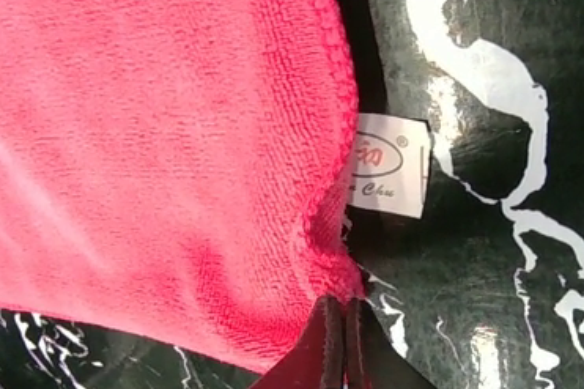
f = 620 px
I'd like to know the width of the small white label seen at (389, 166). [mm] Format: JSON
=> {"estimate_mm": 18}
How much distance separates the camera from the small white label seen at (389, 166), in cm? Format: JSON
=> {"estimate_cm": 14}
